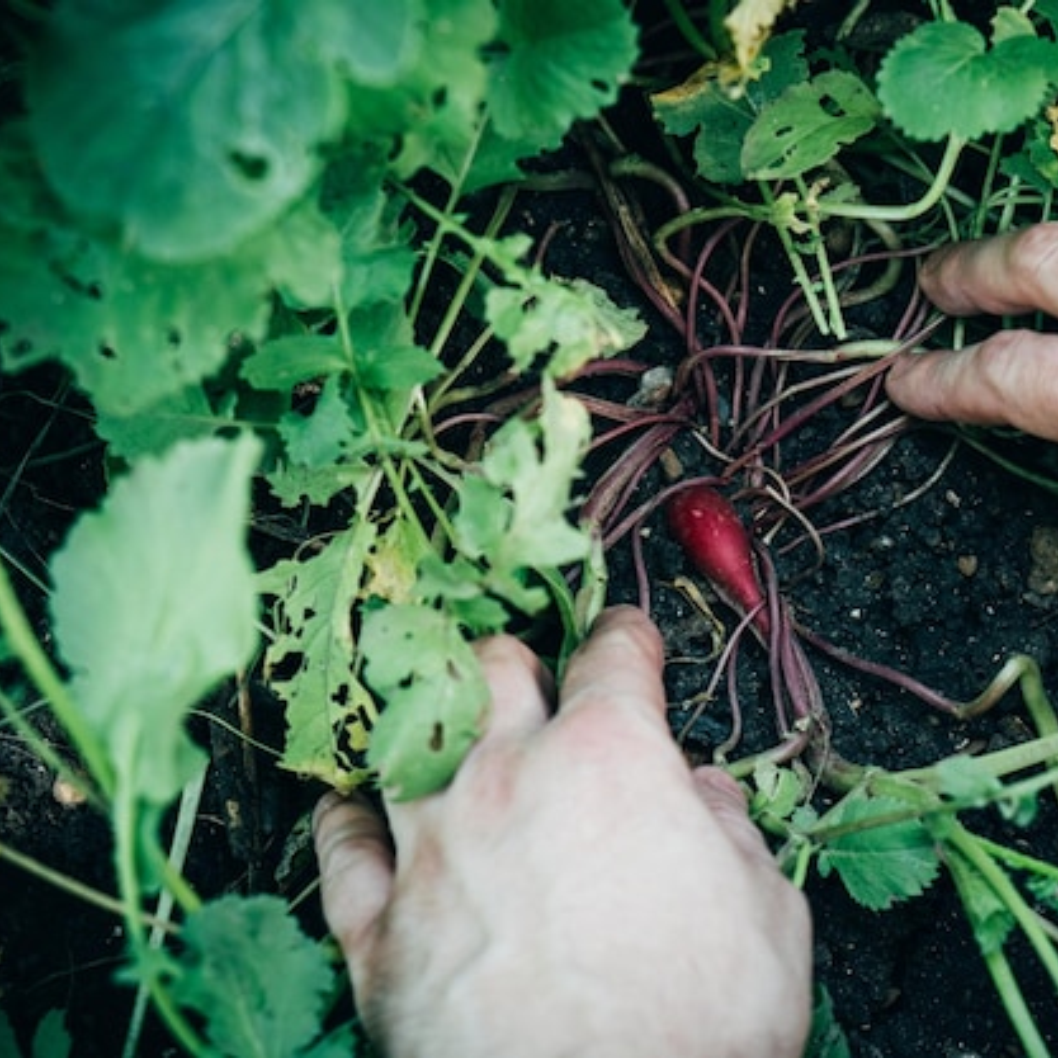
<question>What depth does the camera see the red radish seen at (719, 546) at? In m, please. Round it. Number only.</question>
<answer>0.49</answer>
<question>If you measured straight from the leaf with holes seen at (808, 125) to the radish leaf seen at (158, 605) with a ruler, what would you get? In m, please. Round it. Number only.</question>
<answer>0.23</answer>
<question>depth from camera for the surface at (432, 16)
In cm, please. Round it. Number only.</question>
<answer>37</answer>
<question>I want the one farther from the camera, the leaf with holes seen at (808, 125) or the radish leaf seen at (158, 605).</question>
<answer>leaf with holes</answer>
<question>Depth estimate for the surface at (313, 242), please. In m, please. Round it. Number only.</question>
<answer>0.37</answer>
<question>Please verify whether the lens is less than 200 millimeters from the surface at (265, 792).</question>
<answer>no</answer>
